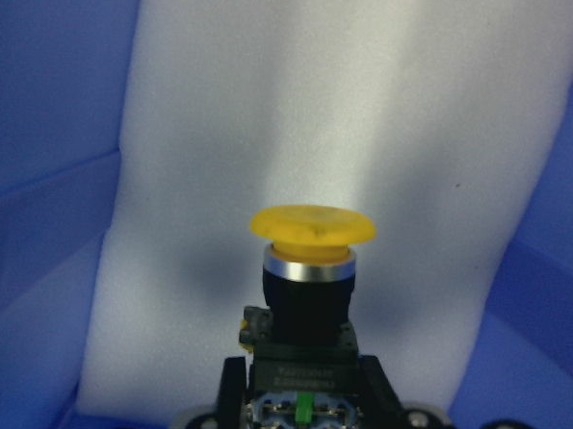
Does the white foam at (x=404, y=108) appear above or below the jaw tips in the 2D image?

above

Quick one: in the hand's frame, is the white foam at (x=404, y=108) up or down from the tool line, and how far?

up 0.101 meters

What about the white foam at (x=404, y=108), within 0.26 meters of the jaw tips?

yes

